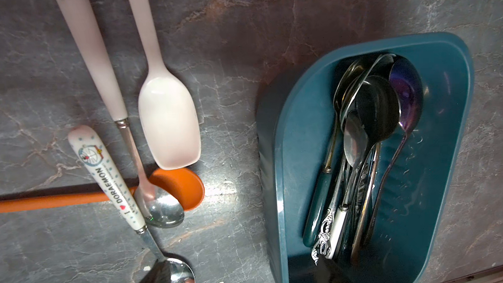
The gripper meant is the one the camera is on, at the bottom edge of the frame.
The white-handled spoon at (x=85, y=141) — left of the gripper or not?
Yes.
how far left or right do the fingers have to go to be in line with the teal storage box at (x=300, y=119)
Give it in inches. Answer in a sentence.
The off-center distance of the teal storage box from the gripper centerline is 2.0 inches right.
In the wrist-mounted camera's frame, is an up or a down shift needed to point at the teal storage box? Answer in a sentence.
To face the teal storage box head-on, the arm should shift in its camera frame up.
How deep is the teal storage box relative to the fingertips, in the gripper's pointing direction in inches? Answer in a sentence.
Counting only the direction the gripper points, the teal storage box is ahead of the jaw tips by 4.8 inches.
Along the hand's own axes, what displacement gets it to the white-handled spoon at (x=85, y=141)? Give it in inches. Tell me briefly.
You'd move 3.7 inches left, 1.4 inches up and 2.1 inches forward.
